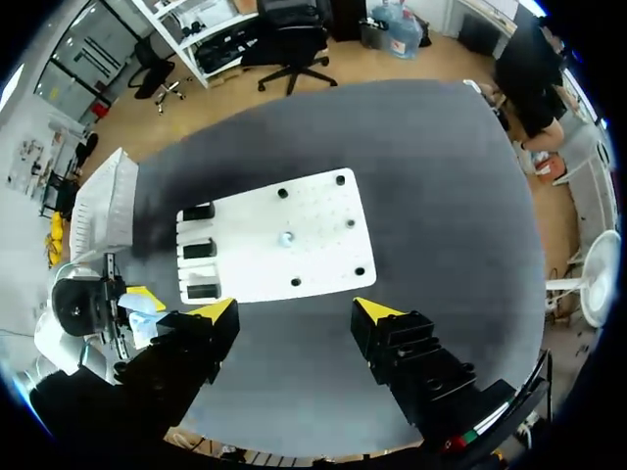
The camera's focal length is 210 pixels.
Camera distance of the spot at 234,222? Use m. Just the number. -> 0.292
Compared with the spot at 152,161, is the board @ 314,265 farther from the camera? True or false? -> false
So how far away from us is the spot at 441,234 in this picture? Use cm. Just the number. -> 23.8
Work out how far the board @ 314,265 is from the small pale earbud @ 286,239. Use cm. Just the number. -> 4.9
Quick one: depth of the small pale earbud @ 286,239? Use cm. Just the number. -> 26.5
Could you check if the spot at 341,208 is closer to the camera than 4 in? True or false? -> false
